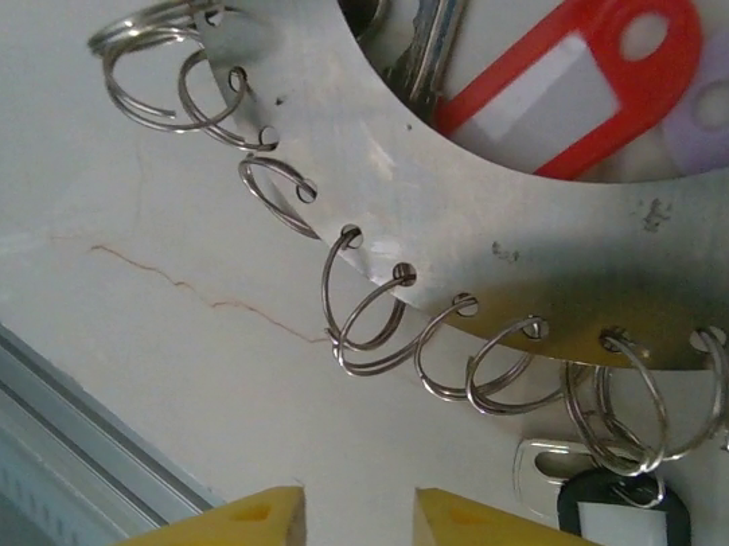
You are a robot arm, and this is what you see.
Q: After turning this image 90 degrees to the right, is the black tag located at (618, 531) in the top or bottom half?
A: Bottom.
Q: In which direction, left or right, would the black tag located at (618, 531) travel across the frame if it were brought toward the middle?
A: Left.
